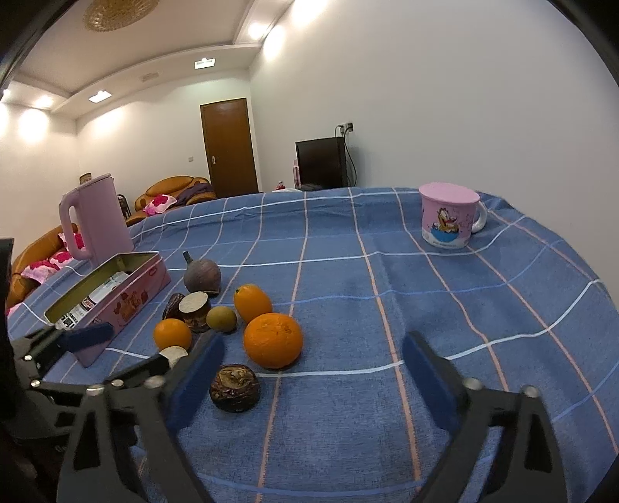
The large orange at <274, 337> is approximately 1.8 inches in width.
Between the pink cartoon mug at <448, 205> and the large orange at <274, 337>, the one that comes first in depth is the large orange.
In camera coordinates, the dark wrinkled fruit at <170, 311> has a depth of 8.3 inches.
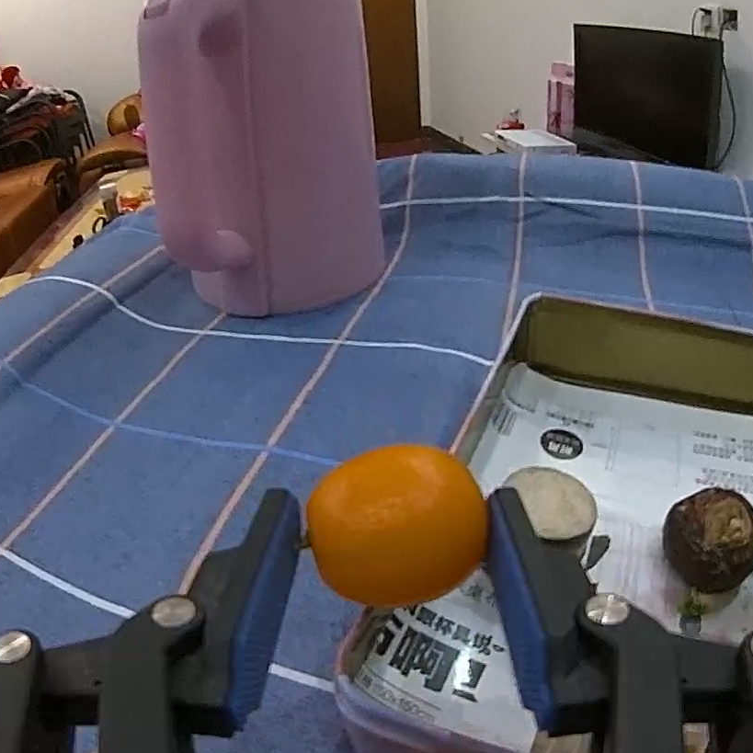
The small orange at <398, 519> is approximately 1.4 inches in width.
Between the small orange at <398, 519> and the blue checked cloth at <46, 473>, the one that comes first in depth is the small orange.
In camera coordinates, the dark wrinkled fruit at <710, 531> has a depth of 6.2 inches.
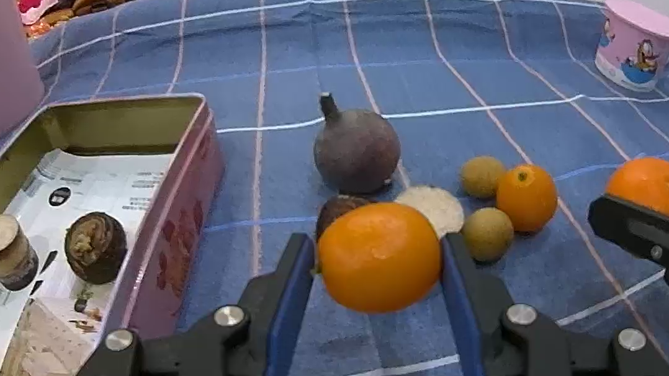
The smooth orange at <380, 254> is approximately 1.4 inches in width.
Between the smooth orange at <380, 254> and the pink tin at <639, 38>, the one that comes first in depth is the smooth orange.
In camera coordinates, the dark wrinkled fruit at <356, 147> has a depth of 7.6 inches.
